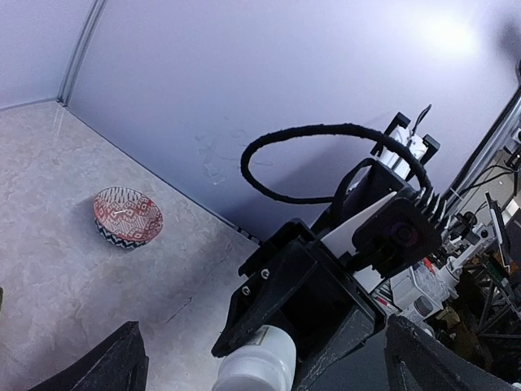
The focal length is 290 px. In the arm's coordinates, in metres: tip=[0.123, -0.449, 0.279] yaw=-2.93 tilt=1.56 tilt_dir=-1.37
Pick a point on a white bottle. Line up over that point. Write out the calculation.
White bottle: pixel (261, 366)
Going straight down, the gripper lands at: (241, 359)
Offset right in the image ~ 0.008 m
Offset up in the image ~ -0.003 m
Image right, in the arm's axes = (cos(yaw), sin(yaw)) = (cos(-2.93), sin(-2.93)) = (-0.978, -0.210)
Image up, in the arm's axes = (-sin(yaw), cos(yaw)) = (0.210, -0.978)
Move = offset right * image right + offset up * image up = 0.008 * (-0.978, -0.210) + (-0.003) * (0.210, -0.978) = (-0.008, 0.001) m
Target = tip + move = (0.123, -0.449) + (-0.008, 0.001) = (0.115, -0.448) m
Distance to move = sqrt((-0.008)**2 + 0.001**2) = 0.008 m
Lined up before moving (within 0.02 m)? 0.008 < 0.02, so yes
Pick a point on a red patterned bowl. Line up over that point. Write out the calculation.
Red patterned bowl: pixel (129, 220)
Going straight down, the gripper lands at: (241, 359)
Offset right in the image ~ -0.115 m
Offset up in the image ~ 0.327 m
Image right, in the arm's axes = (cos(yaw), sin(yaw)) = (cos(-2.93), sin(-2.93)) = (-0.978, -0.210)
Image up, in the arm's axes = (-sin(yaw), cos(yaw)) = (0.210, -0.978)
Move = offset right * image right + offset up * image up = -0.115 * (-0.978, -0.210) + 0.327 * (0.210, -0.978) = (0.181, -0.296) m
Target = tip + move = (0.123, -0.449) + (0.181, -0.296) = (0.304, -0.745) m
Distance to move = sqrt(0.181**2 + (-0.296)**2) = 0.347 m
Lined up before moving (within 0.02 m)? 0.347 >= 0.02, so no
